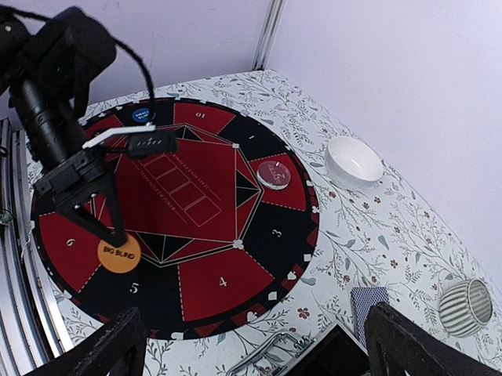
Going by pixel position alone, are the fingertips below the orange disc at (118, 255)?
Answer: Yes.
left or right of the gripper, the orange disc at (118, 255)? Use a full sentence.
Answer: In this image, the orange disc at (118, 255) sits on the gripper's left.
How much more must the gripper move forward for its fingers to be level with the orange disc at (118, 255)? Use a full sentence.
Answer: In the pointing direction, the distance still to close between the jaws and the orange disc at (118, 255) is 136 mm.
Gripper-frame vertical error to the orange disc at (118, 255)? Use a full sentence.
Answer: For the arm to point straight at the orange disc at (118, 255), its up/down shift in the end effector's frame is 87 mm down.
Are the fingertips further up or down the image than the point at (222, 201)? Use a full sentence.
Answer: In the image, the fingertips appear further down.
